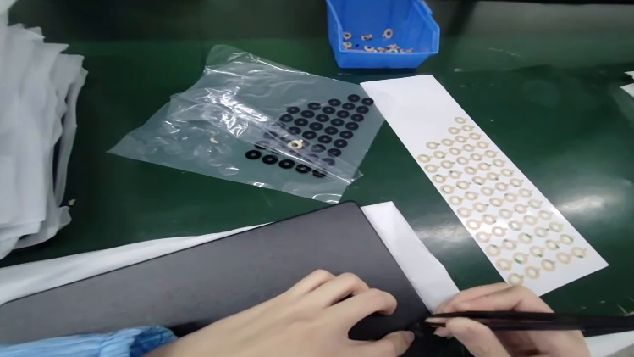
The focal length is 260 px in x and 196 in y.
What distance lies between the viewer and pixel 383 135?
278mm

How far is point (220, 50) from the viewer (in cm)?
33.1

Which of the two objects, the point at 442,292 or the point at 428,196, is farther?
the point at 428,196

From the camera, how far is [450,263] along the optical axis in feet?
0.606

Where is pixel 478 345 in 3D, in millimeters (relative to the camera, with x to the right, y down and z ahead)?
(85, 118, 112)

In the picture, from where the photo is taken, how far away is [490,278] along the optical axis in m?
0.175

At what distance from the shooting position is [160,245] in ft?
0.687

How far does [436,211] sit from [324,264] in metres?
0.114

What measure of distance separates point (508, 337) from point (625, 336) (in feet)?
2.434

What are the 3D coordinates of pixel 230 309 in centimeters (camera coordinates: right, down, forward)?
(-5.5, 11.3, 17.3)

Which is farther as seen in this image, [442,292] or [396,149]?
[396,149]

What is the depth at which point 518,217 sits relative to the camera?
0.679 ft

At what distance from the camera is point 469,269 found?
0.591ft

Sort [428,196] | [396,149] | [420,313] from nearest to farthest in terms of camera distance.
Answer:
[420,313]
[428,196]
[396,149]

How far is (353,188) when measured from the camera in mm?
236

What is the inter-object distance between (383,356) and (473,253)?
0.414 ft

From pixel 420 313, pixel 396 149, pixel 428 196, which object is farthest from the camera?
pixel 396 149

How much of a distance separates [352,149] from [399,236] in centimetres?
12.4

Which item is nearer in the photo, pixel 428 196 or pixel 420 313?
pixel 420 313

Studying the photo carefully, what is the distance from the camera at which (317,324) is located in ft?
0.401

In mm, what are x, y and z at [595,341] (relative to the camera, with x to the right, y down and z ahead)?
(633, 493, 427)

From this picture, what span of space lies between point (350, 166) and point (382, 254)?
11.4cm

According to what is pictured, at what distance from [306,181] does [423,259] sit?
13.4 cm
